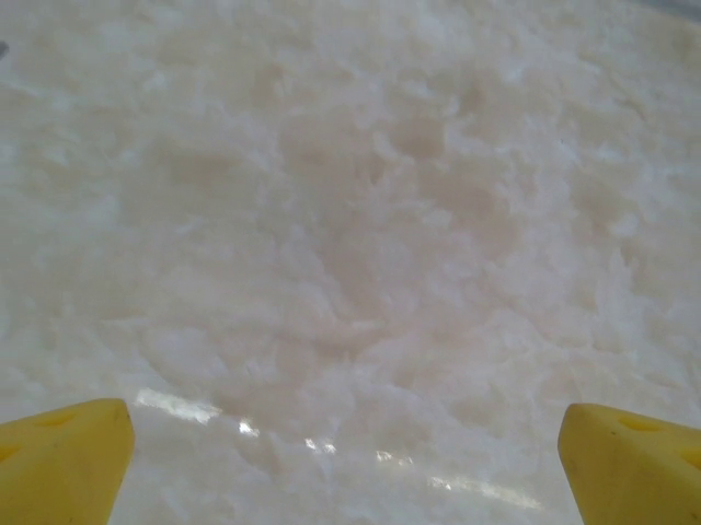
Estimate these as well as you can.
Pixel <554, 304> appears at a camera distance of 0.268 m.
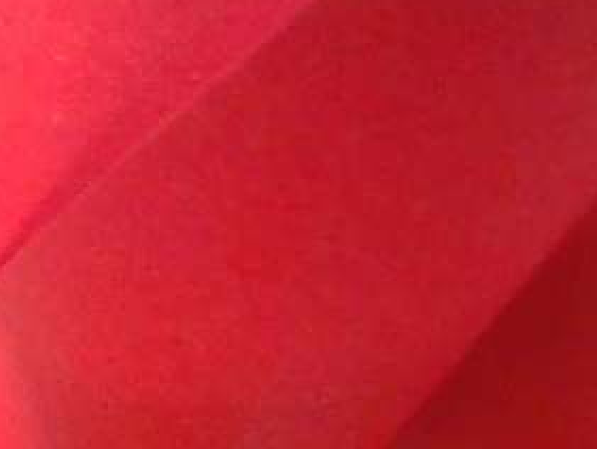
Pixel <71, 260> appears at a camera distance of 0.083 m.
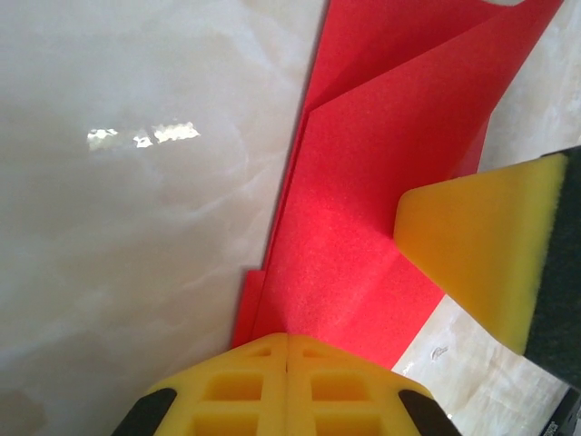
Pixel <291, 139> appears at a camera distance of 0.082 m.
